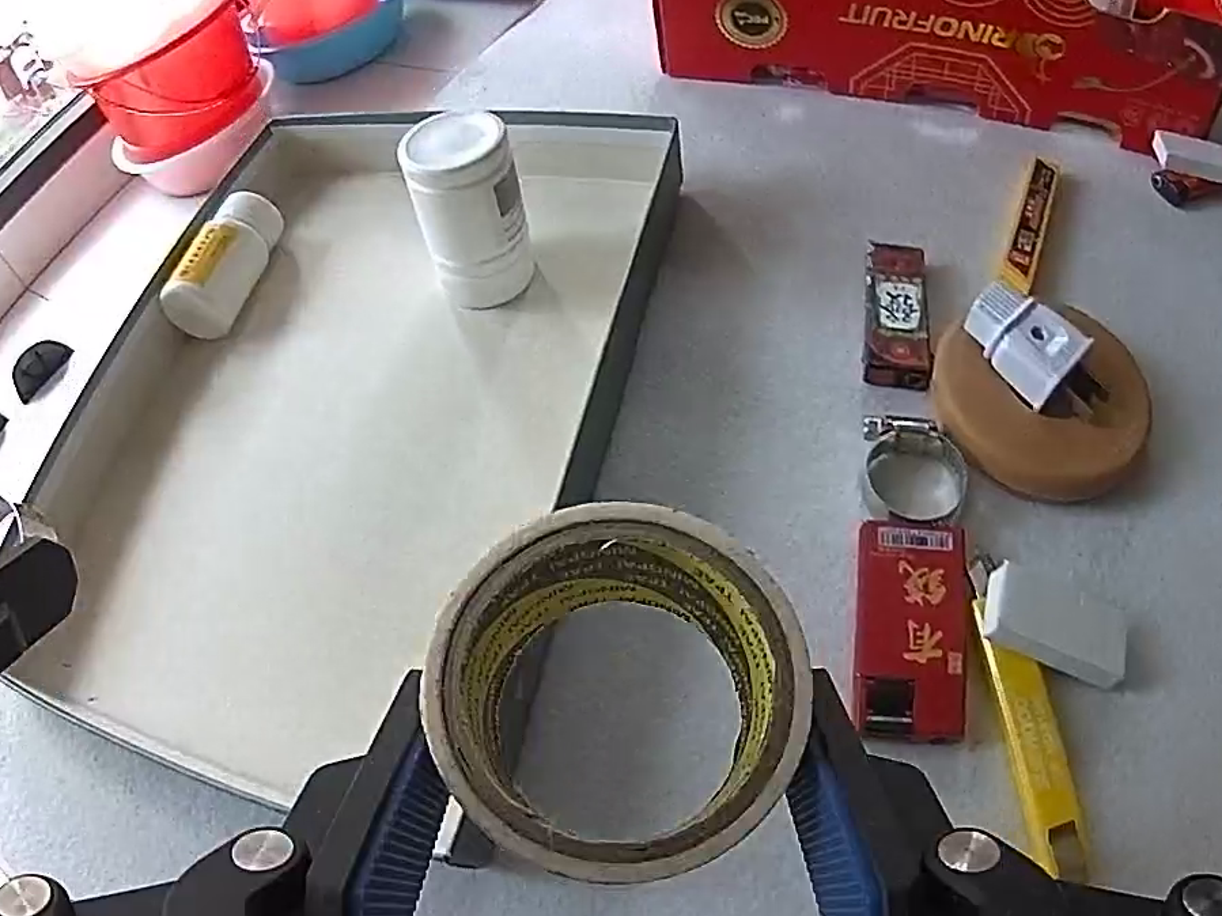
**Is the tape roll @ <590, 555>'s width bigger than 30 millimetres?**
yes

**Which is nearest the camera out of the tape roll @ <590, 555> and the red cardboard box @ <862, 21>?**
the tape roll

**What is the distance between the camera and the brown disc?**
247 millimetres

